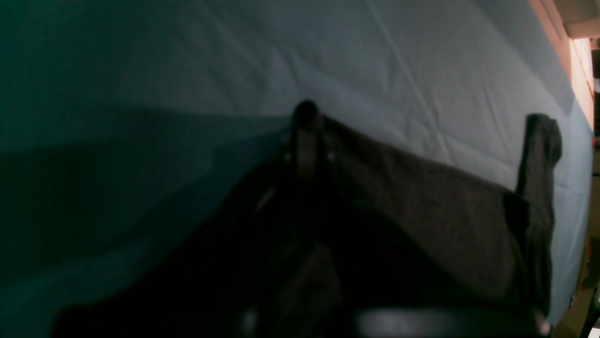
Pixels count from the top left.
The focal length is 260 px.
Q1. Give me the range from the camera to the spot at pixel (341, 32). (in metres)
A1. Approx. 0.165 metres.

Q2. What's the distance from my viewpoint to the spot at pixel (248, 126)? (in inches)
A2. Approx. 5.2 inches.

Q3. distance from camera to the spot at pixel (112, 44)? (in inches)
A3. Approx. 3.9 inches.

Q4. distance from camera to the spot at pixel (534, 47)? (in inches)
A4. Approx. 15.3 inches.

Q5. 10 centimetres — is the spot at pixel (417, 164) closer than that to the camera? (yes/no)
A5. No.

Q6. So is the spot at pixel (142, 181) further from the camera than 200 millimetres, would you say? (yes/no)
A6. No.

